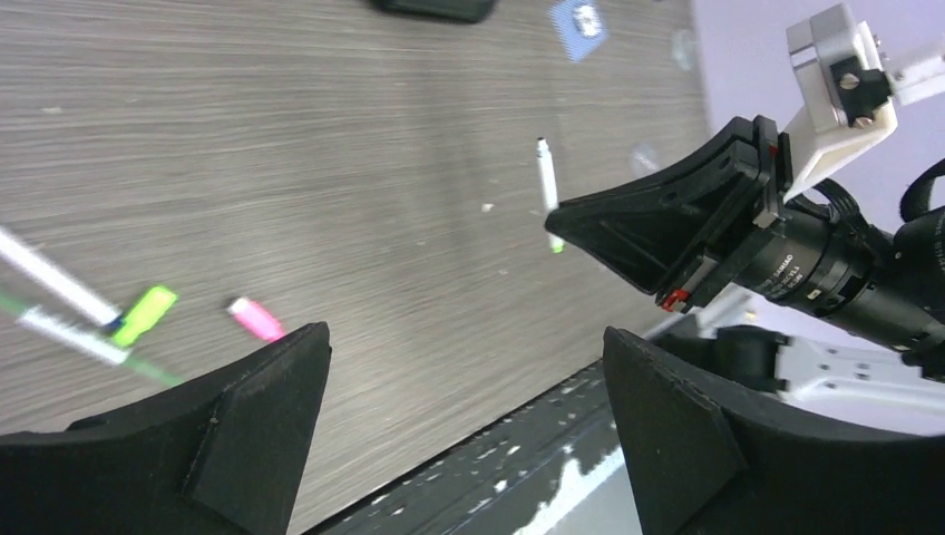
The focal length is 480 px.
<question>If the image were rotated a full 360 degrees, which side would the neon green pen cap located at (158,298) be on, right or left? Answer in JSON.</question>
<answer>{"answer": "left"}</answer>
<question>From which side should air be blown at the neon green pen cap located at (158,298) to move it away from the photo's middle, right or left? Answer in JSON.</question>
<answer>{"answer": "right"}</answer>
